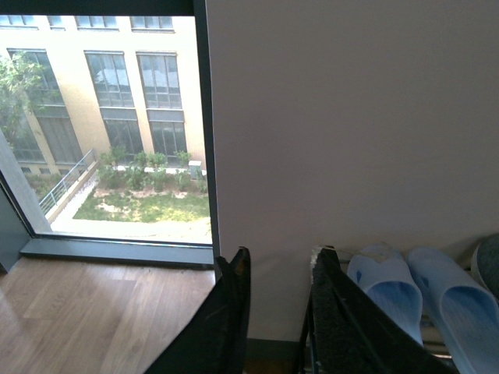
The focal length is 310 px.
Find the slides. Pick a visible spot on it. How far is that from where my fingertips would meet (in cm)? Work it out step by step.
Where the fingertips would meet: pixel (276, 257), depth ≈ 10.2 cm
Slides: pixel (443, 284), depth ≈ 45.9 cm
Forward = object depth − fingertip depth = 45.9 − 10.2 = 35.7 cm
Right of the fingertips ≈ 28.0 cm
Down from the fingertips ≈ 11.8 cm
Total distance = √(forward² + right² + down²) = √(35.7² + 28.0² + 11.8²) = 46.9 cm
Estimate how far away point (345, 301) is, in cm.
7.2
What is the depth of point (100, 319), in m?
0.955
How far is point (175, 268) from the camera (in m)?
1.144
